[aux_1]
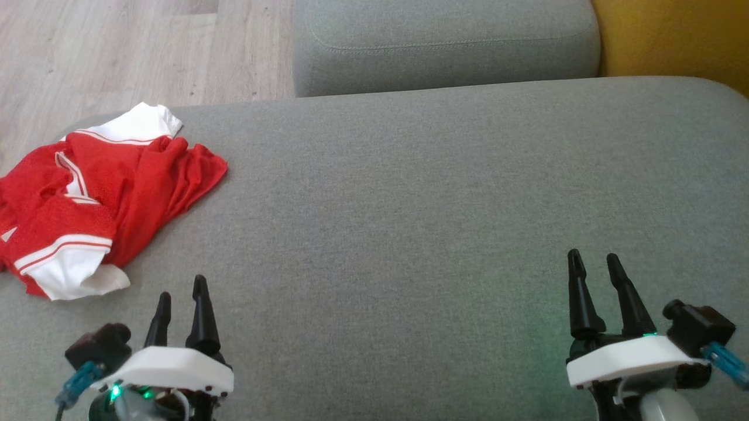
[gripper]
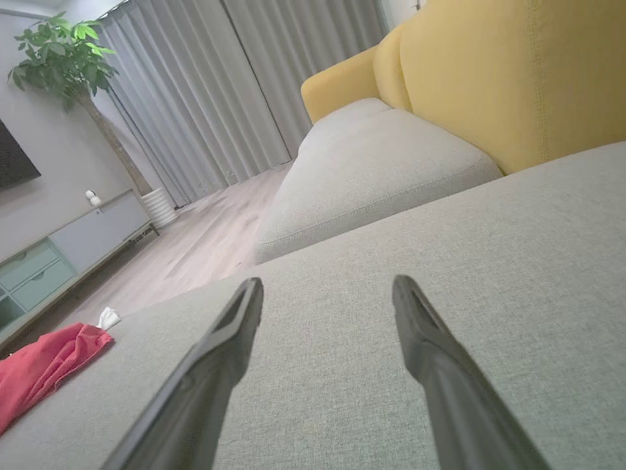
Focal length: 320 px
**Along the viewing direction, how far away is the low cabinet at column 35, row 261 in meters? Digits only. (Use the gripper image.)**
2.0

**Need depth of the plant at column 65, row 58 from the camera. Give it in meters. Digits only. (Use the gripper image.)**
2.9

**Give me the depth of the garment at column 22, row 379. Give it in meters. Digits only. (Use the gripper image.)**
0.4

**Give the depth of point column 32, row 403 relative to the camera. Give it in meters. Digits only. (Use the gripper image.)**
0.4

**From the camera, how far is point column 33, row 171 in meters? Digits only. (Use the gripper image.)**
2.5

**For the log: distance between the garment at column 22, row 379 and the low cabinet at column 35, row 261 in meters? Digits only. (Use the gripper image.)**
2.1

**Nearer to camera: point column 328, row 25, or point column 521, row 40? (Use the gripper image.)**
point column 521, row 40

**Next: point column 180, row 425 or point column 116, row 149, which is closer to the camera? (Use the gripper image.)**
point column 180, row 425

